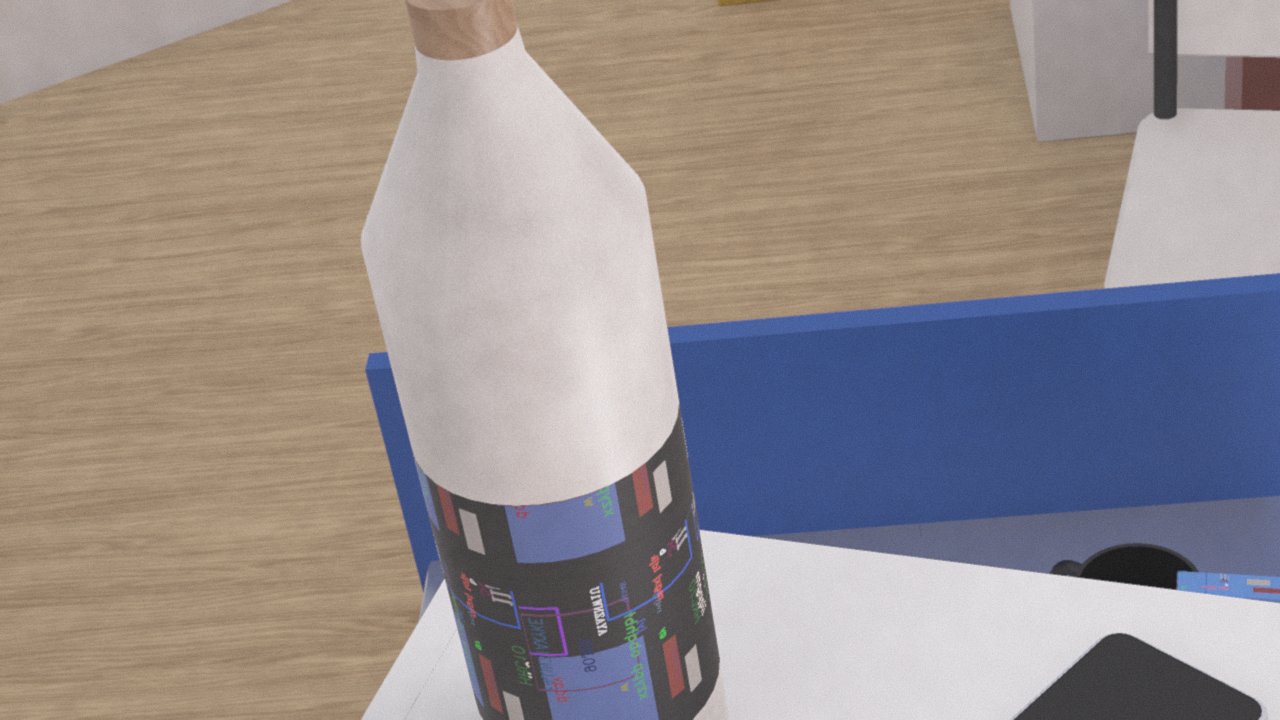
**From the camera, how far is the bottle at [539, 388]?**
0.65 metres.

**Please verify whether the lens is less than 0.31 metres from pixel [526, 523]. Yes or no?**
No.

**Estimate the camera's range to pixel [1065, 640].**
0.82 metres.

**What distance separates pixel [426, 541] from the camera?**
1.63 metres.

**In terms of distance from the camera, does pixel [328, 637] exceed pixel [607, 629]? Yes or no?**
Yes.

